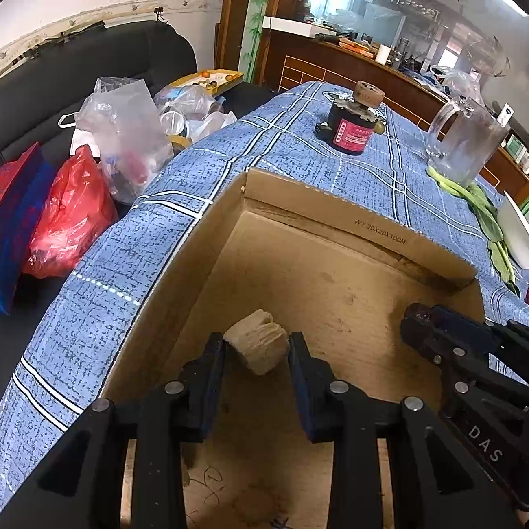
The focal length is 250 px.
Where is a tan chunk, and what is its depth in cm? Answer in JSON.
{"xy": [259, 338], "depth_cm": 10.5}
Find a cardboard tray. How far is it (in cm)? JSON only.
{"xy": [335, 270], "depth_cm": 16.6}
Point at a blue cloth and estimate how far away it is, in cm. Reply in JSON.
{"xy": [64, 366], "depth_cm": 9.9}
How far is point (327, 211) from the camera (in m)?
0.16
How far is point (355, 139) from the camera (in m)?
0.24
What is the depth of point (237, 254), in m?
0.16
